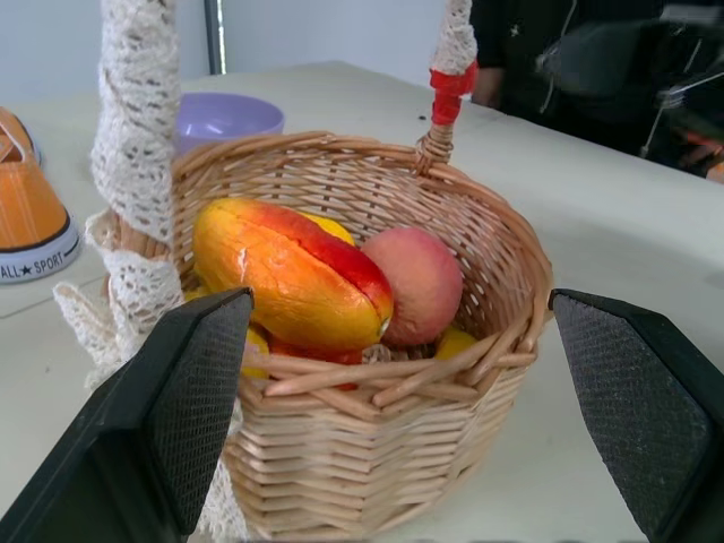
the basket near [328, 463] / the mango near [322, 296] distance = 6.3 cm
camera-to-basket near [328, 463] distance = 13.8 cm
the mango near [322, 296] aperture needed = 4.7 cm
lens-to-mango near [322, 296] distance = 17.6 cm
